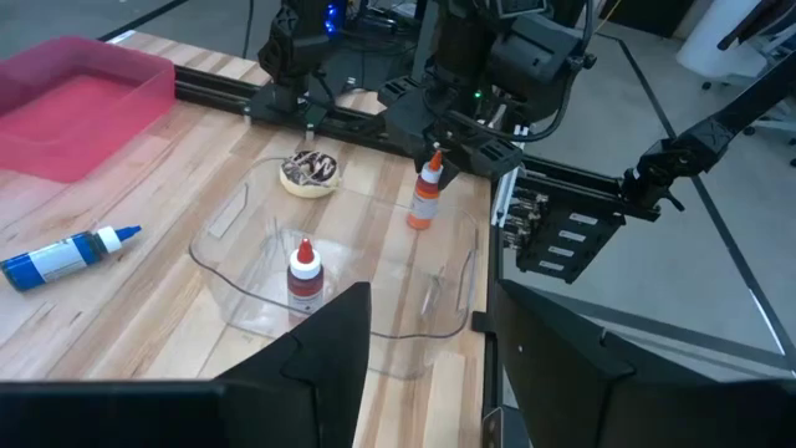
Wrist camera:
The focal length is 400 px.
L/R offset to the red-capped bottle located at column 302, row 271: Left by 3.9 inches.
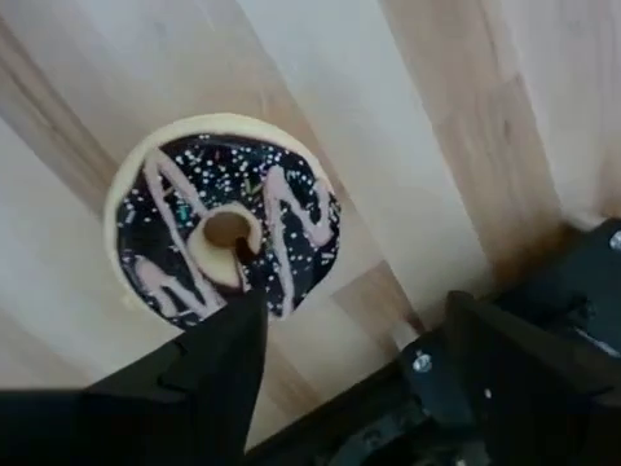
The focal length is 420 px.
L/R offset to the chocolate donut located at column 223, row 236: Left by 1.8 inches.
